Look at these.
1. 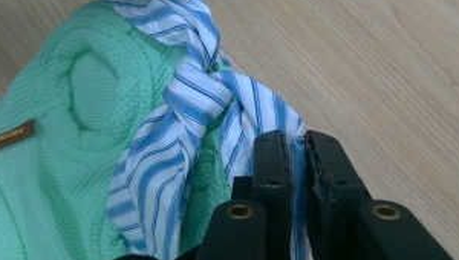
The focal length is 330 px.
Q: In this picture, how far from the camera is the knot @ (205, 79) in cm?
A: 9.6 cm or so.
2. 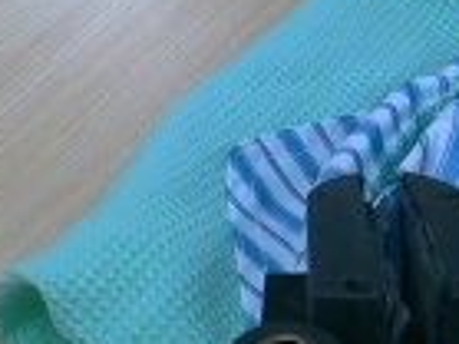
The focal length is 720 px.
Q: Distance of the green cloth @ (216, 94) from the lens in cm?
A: I'd estimate 20.9 cm.
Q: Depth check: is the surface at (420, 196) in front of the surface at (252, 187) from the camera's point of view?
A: Yes.
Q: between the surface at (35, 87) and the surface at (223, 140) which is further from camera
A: The surface at (35, 87) is farther.
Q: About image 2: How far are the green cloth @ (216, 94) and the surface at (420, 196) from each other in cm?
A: 12.1 cm or so.
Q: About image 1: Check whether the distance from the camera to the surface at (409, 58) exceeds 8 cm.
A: Yes.
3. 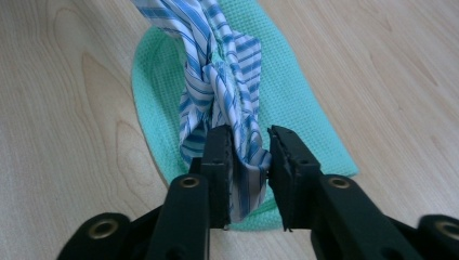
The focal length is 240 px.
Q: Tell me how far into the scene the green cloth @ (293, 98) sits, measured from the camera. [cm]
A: 16.9 cm from the camera.
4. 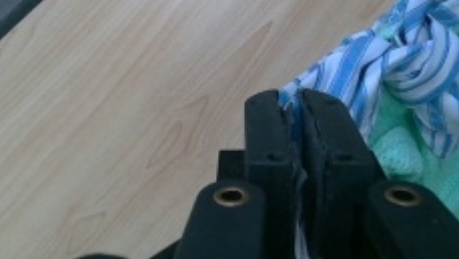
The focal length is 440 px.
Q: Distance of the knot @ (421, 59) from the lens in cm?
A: About 10.0 cm.
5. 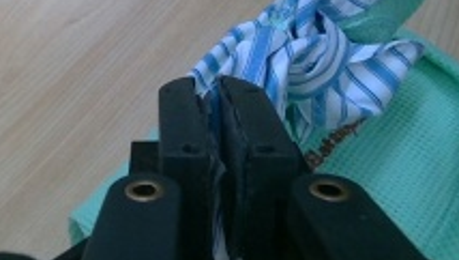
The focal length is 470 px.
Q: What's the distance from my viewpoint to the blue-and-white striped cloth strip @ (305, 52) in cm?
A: It's 13.6 cm away.
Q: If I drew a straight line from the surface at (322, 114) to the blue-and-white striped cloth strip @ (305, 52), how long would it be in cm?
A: roughly 2.8 cm
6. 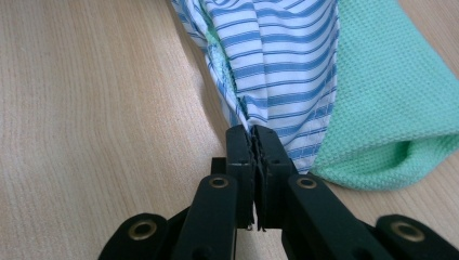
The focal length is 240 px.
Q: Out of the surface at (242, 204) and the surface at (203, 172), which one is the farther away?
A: The surface at (203, 172) is further away.
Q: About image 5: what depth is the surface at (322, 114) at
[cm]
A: The depth is 15.7 cm.
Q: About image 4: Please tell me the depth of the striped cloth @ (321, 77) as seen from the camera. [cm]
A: It's roughly 9.9 cm from the lens.
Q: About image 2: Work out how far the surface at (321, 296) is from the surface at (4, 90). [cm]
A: About 18.4 cm apart.
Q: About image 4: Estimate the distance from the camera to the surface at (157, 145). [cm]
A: About 28.7 cm.
